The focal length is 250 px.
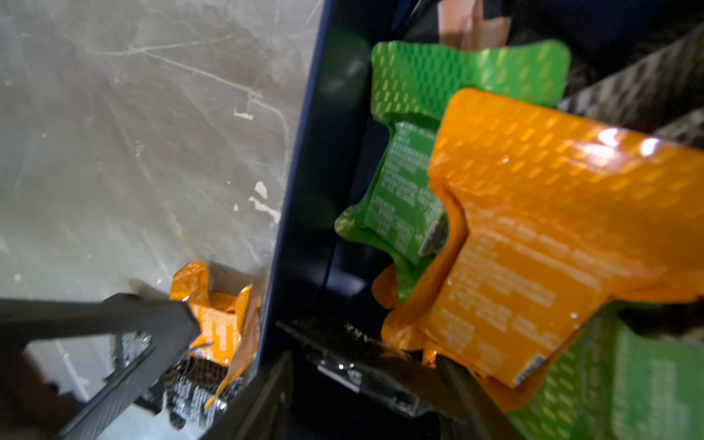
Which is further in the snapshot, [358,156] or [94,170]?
[94,170]

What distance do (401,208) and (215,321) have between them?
13.1 centimetres

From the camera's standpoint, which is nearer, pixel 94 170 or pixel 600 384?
pixel 600 384

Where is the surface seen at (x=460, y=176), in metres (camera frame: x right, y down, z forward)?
(0.029, -0.012, 0.071)

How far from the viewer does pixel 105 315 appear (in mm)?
93

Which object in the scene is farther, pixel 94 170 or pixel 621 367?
pixel 94 170

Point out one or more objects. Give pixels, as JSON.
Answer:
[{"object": "black wrapper", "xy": [354, 358]}]

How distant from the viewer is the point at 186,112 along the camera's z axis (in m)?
0.153

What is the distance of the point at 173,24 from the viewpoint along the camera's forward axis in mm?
146

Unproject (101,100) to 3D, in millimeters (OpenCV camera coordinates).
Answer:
(-180, -78, 173)

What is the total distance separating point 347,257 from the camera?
13.1 centimetres

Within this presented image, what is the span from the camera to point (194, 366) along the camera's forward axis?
165mm

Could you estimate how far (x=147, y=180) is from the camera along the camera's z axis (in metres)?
0.172

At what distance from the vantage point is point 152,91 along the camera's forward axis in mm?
158

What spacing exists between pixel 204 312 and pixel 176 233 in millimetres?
59

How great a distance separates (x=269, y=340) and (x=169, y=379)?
0.141 m

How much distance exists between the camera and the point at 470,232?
0.072m

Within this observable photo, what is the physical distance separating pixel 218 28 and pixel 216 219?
0.337 ft
